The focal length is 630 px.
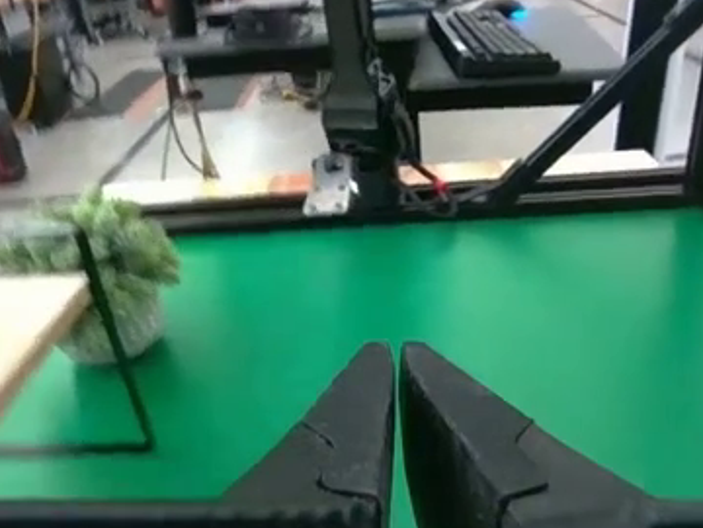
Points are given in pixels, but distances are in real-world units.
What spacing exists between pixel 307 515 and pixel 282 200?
78.0cm

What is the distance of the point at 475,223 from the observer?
0.724 m

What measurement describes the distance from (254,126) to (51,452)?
3.773m

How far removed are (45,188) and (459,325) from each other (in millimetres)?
3551

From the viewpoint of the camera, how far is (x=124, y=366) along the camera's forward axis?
426mm

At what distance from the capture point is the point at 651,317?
21.41 inches

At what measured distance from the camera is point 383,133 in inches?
26.79

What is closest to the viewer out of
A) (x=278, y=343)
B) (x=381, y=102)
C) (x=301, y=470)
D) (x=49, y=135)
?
(x=301, y=470)

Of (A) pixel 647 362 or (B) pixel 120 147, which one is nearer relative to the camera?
(A) pixel 647 362

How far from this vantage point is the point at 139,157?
383.4cm

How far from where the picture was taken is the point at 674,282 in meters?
0.587

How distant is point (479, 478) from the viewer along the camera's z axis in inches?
2.50

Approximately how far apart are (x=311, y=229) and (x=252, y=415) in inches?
12.17

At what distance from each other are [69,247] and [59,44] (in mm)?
5227

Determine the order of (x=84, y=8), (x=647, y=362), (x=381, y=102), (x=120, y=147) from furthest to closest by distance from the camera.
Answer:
(x=84, y=8), (x=120, y=147), (x=381, y=102), (x=647, y=362)

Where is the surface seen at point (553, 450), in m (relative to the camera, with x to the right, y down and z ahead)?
(0.022, 0.020, 0.068)

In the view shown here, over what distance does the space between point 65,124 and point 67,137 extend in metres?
0.368

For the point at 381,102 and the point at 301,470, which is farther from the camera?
the point at 381,102

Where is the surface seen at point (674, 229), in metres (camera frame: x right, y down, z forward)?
(0.339, -0.036, 0.669)

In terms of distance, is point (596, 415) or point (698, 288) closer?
point (596, 415)

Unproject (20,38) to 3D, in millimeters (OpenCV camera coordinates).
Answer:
(-2496, -1700, 4662)

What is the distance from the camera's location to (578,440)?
1.424 feet

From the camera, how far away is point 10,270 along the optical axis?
48.9cm
